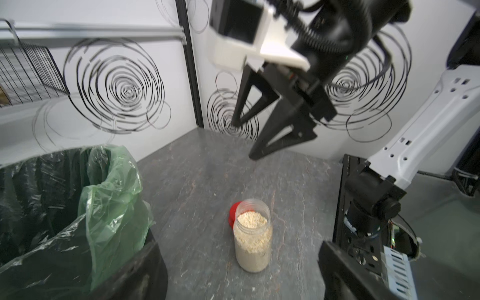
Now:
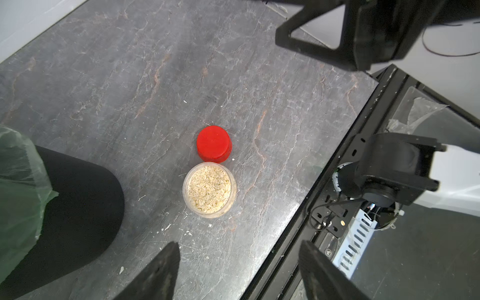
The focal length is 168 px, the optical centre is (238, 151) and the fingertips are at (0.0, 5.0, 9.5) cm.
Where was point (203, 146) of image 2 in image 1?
[235, 215]
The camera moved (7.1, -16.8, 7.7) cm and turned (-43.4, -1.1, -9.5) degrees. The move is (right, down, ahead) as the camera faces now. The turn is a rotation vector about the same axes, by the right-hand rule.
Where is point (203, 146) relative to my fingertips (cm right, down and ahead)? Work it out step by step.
Match in image 1: (235, 215)
Lens distortion: small, but non-square pixels can throw off triangulation
Estimated depth ≈ 32.4 cm
Right of the camera = (x - centre x) · depth / focal length = (203 - 238) · 32.4 / 168 = -6.8 cm
Down from the camera = (y - centre y) · depth / focal length = (146 - 151) · 32.4 / 168 = -1.0 cm
Offset = (right, down, depth) - fingertips = (-6.8, -1.0, 32.4) - (0.0, 5.0, 9.5) = (-6.8, -6.0, 22.9) cm
If I closed now, would that point be between the fingertips? no
